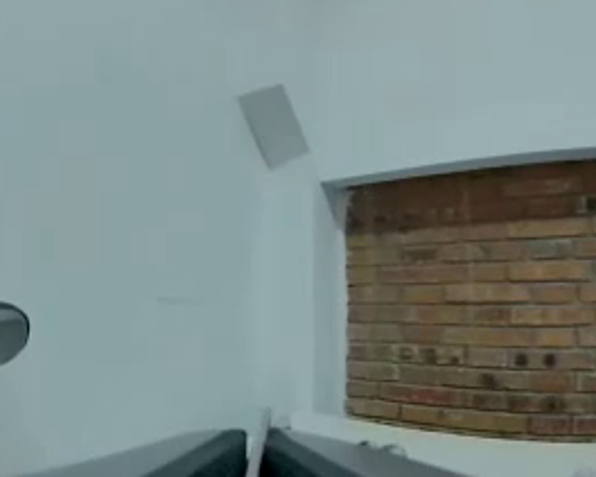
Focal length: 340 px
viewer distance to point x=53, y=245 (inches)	17.3
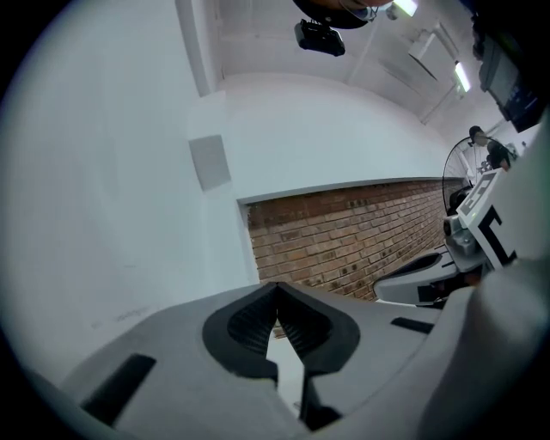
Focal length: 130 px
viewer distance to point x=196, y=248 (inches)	16.2
